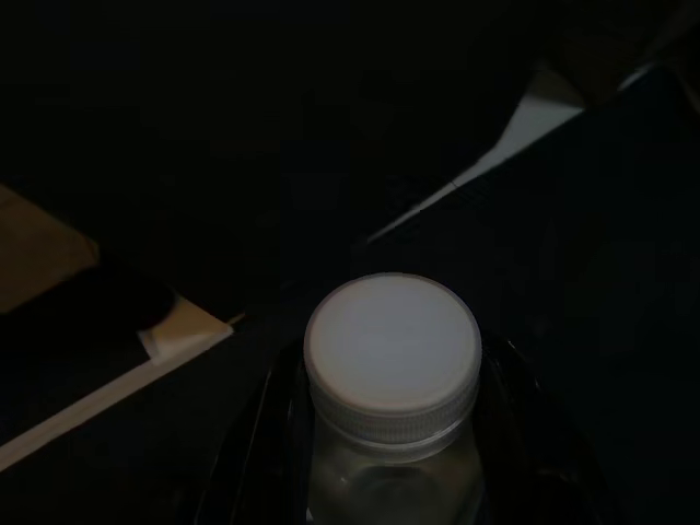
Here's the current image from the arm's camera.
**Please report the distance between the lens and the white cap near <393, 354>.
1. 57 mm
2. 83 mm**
2

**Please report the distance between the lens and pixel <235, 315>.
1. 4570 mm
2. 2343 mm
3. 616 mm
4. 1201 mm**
3

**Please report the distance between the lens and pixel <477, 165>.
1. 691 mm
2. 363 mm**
1

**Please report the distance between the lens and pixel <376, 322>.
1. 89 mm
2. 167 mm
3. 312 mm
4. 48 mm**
1

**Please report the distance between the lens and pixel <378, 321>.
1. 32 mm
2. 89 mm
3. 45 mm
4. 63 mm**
2

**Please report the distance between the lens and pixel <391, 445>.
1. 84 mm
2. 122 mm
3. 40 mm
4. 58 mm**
1

